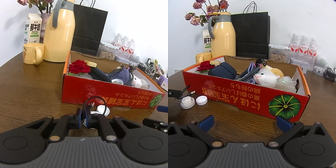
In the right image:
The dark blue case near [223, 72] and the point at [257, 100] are 5.5 inches apart.
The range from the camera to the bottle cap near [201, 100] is 8.3 inches.
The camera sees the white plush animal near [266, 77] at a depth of 9.0 inches.
